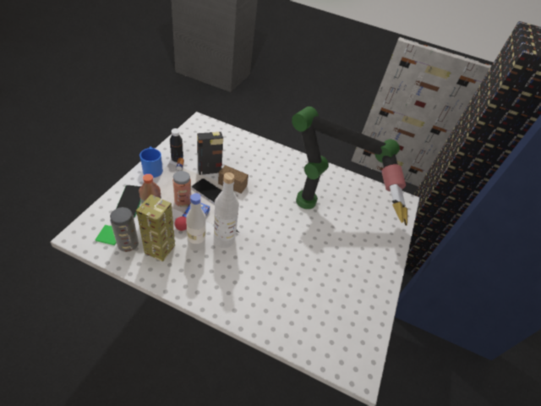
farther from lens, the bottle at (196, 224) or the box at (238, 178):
The box
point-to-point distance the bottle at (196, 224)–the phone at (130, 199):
35 cm
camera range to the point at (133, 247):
119 cm
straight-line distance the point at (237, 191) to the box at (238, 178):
6 cm
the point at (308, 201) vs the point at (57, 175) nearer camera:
The point at (308, 201)
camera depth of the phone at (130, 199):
134 cm
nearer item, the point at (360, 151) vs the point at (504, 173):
The point at (504, 173)
